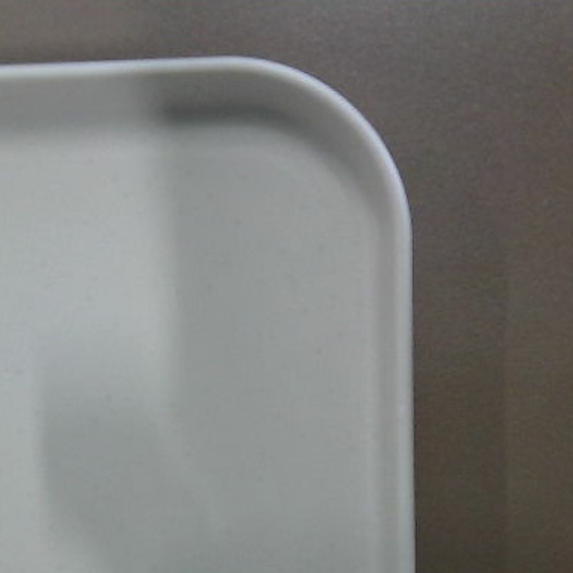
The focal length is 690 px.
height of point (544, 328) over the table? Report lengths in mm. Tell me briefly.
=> It's 0 mm up.
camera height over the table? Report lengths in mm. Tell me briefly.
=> The camera is at 146 mm.
